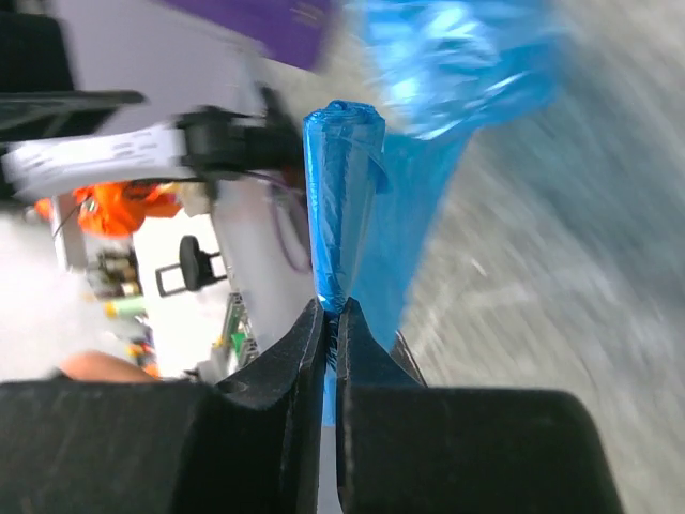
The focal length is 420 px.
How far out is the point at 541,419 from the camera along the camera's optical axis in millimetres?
32

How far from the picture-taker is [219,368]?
1095 mm

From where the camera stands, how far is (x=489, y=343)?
32.9 cm

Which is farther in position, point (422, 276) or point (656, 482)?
point (422, 276)

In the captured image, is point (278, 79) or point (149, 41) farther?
point (149, 41)

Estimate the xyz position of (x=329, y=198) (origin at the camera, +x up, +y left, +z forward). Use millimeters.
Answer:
(15, 6, 115)

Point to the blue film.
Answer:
[348,182]

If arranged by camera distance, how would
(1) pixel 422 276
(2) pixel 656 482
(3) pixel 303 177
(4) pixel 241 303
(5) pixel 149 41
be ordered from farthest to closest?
(4) pixel 241 303 > (5) pixel 149 41 > (3) pixel 303 177 > (1) pixel 422 276 > (2) pixel 656 482

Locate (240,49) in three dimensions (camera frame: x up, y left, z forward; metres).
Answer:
(0.374, 0.201, 0.763)

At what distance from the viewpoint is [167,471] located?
30 millimetres

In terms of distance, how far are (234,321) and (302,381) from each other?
3.227 ft

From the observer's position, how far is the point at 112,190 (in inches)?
55.93

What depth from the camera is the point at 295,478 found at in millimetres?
64

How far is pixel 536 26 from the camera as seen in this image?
10.21 inches

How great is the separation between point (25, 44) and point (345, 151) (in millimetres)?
208

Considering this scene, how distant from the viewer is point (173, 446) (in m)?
0.031

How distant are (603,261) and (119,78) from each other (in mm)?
799

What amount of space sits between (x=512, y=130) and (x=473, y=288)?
0.124 meters
